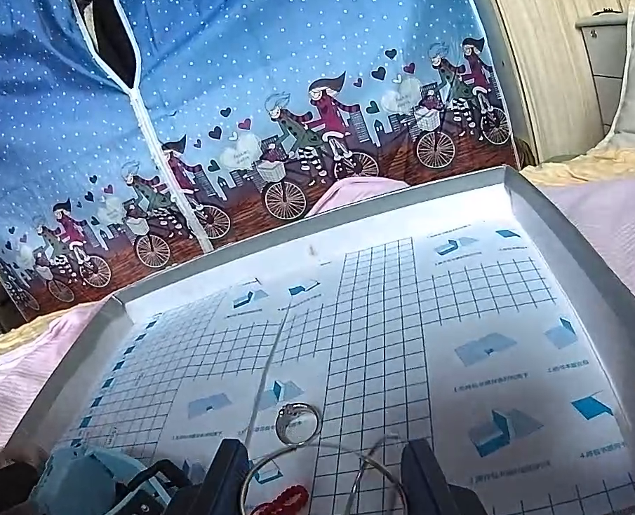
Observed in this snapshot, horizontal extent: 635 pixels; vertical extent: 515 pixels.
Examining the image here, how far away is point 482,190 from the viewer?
0.28m

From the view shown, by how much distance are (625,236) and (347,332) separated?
0.18 meters

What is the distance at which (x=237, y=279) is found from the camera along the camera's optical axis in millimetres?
340

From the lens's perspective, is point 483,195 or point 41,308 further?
point 41,308

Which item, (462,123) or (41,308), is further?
(41,308)

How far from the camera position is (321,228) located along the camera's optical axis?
319 mm

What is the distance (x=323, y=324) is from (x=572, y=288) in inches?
5.44

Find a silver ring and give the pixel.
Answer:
[298,420]

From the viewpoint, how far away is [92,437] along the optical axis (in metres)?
0.23

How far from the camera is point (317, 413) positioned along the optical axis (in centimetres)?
18.4

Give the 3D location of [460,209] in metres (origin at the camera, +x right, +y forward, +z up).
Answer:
(0.098, 0.287, 0.035)

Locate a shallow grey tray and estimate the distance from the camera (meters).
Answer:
(596, 275), 0.152 meters

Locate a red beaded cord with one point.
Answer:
[278, 504]

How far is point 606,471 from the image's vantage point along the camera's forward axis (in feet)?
0.34

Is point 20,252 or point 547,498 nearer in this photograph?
point 547,498

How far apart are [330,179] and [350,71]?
0.25 meters

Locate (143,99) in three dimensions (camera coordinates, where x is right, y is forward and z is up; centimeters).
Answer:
(-39.3, 89.5, 38.1)

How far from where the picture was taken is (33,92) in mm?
894

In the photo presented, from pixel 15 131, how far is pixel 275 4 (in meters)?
0.75

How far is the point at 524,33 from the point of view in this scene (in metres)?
0.85
